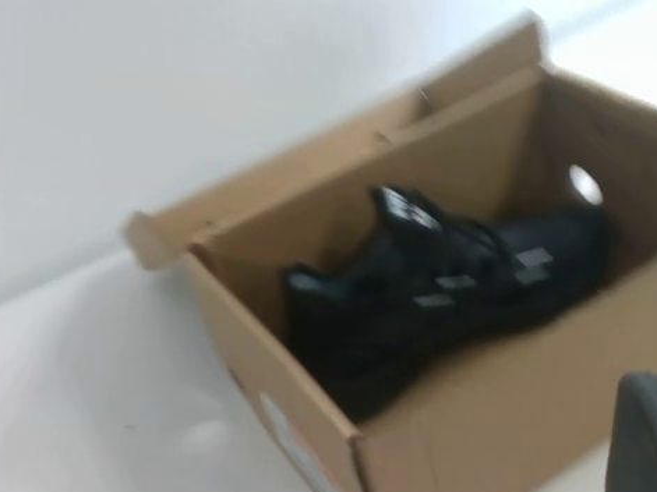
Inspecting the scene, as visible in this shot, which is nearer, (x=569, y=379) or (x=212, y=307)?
(x=569, y=379)

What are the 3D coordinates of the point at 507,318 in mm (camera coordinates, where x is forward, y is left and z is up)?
(568, -121, -49)

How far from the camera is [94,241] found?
0.78 m

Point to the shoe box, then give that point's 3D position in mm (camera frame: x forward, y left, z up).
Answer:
(546,400), at (429, -111, -79)

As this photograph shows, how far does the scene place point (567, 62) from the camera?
0.92m

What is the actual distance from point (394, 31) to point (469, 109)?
0.25 metres

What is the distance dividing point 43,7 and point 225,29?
0.15m

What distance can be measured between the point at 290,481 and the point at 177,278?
10.31 inches

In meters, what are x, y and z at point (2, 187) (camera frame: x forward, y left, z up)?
(0.714, 0.269, 0.048)

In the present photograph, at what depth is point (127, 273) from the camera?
2.491ft

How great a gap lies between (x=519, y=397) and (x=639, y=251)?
25.2 cm

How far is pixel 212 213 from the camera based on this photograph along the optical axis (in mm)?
728

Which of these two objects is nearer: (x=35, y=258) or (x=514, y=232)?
(x=514, y=232)

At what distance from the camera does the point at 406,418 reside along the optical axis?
38.4cm

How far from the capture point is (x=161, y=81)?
2.398ft

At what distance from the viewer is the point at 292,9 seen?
75.2 centimetres

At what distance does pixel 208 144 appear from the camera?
30.62 inches
